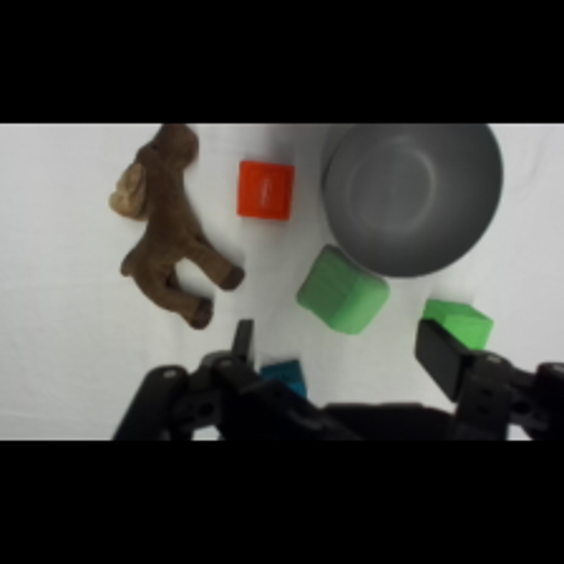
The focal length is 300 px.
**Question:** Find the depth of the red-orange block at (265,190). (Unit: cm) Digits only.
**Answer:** 31.3

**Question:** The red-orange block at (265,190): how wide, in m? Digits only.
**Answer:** 0.054

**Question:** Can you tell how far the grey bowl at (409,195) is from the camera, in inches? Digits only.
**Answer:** 14.1

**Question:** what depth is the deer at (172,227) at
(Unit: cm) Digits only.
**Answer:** 32.1

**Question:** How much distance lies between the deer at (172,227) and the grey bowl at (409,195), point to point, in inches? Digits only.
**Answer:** 10.7

